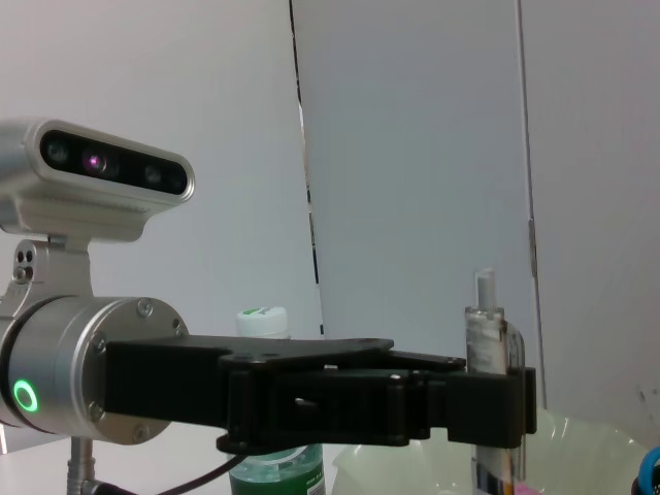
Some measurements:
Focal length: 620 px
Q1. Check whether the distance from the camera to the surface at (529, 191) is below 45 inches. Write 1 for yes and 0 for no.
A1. 1

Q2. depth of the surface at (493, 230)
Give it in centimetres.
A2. The surface at (493, 230) sits about 56 centimetres away.

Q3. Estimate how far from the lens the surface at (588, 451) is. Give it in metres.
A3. I'd estimate 0.47 metres.

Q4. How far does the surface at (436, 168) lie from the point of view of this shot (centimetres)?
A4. About 62 centimetres from the camera.

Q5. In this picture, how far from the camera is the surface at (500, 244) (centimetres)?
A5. Roughly 56 centimetres from the viewpoint.

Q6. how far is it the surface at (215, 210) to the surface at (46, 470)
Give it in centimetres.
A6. Just about 35 centimetres.

